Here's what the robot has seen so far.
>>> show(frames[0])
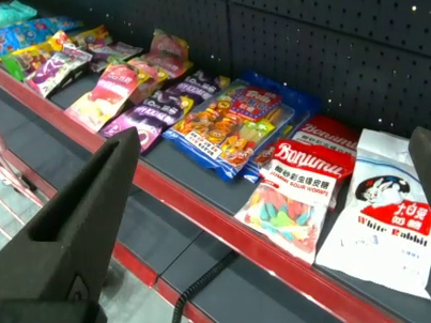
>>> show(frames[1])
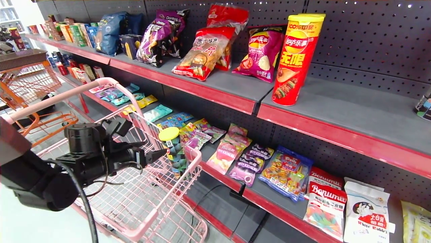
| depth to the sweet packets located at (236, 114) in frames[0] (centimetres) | 63.2 |
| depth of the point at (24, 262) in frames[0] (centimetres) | 7.8 |
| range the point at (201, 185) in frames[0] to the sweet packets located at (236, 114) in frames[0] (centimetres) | 15.0 |
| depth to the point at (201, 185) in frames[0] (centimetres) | 56.8 |
